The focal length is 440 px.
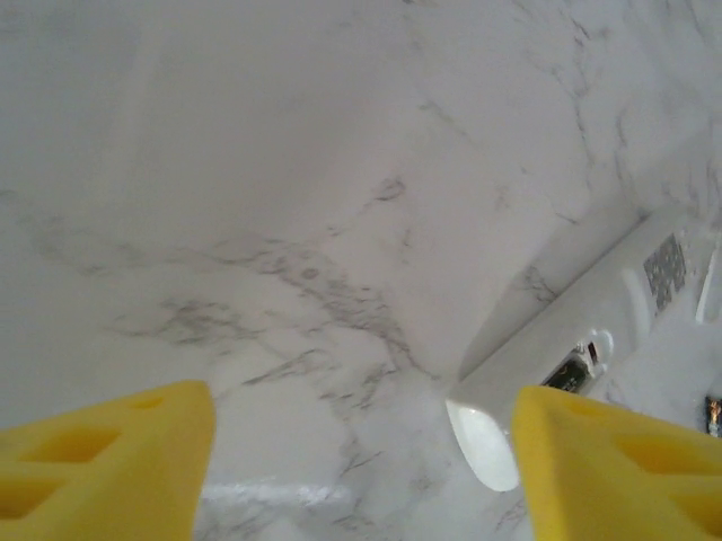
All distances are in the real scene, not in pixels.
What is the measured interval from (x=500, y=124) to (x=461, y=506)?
16.8 cm

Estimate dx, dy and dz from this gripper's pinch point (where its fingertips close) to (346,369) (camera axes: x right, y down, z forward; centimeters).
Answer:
(-0.6, 0.7, 6.5)

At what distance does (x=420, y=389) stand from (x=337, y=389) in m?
0.037

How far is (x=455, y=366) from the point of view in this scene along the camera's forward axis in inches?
7.32

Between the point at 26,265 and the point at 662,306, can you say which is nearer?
the point at 26,265

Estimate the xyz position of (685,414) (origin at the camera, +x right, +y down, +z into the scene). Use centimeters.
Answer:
(21.3, 9.5, 28.6)

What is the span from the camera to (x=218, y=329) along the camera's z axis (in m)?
0.137

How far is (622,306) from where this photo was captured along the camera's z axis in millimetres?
209

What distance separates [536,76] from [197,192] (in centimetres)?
16.0

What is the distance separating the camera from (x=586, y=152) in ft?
0.723

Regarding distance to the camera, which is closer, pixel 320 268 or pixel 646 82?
pixel 320 268

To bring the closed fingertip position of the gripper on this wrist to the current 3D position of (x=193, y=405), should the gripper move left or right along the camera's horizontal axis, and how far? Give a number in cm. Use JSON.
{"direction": "left", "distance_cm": 3.3}

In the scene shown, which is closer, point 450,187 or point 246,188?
point 246,188

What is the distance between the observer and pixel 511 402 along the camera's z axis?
17.1 centimetres

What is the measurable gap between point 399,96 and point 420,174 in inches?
1.17

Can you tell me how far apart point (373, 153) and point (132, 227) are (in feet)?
0.276

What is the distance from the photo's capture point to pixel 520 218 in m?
0.200

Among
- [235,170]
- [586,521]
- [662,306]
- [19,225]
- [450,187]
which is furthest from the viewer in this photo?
[662,306]

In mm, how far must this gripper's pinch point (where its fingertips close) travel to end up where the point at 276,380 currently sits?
60

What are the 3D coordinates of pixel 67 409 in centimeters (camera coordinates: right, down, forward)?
(-7.9, 3.8, 11.8)

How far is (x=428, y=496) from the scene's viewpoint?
0.598ft

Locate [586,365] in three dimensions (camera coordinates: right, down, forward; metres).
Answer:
(0.103, 0.044, 0.200)

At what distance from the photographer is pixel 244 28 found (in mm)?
136

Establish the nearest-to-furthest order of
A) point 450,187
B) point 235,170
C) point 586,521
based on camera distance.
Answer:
point 586,521
point 235,170
point 450,187

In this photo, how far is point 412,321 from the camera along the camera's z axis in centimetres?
17.3

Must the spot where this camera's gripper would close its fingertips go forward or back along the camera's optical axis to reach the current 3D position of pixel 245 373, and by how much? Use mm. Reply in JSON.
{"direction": "forward", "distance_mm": 47}
